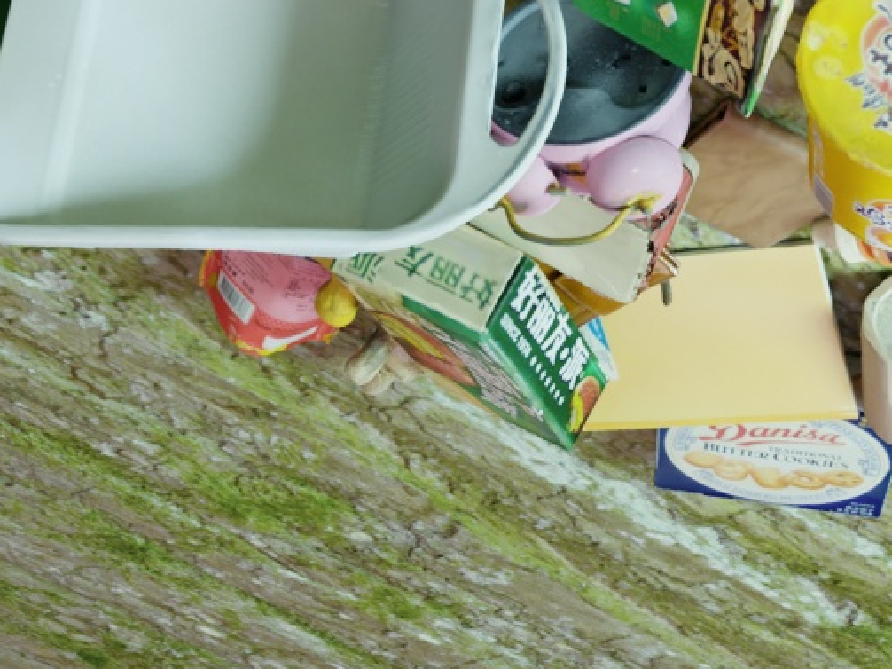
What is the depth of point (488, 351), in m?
1.024
